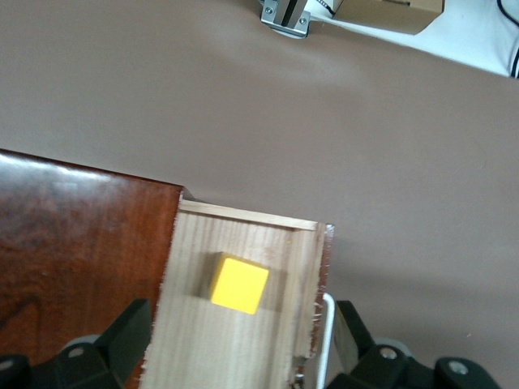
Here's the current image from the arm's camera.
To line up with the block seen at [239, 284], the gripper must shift left.
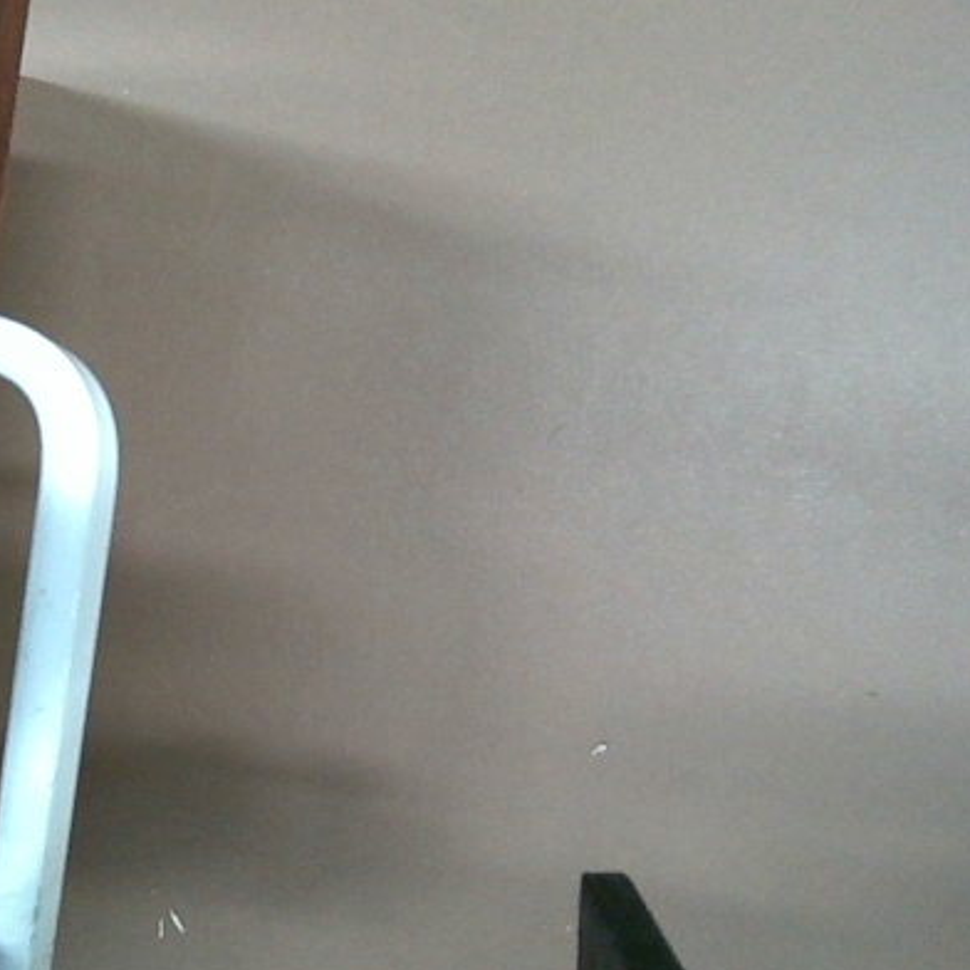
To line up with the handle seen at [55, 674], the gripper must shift left.
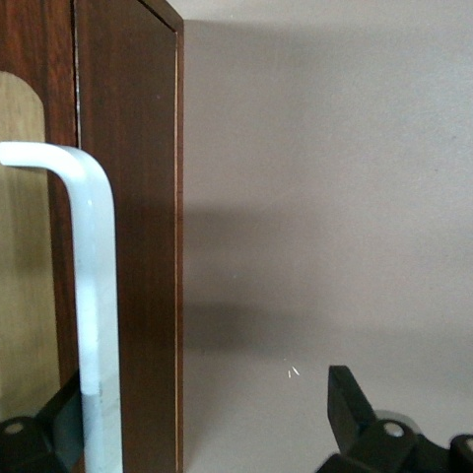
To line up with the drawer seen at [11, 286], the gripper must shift left.
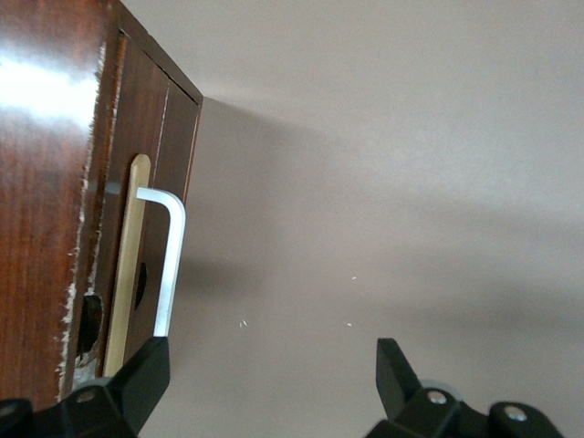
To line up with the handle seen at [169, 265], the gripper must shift left.
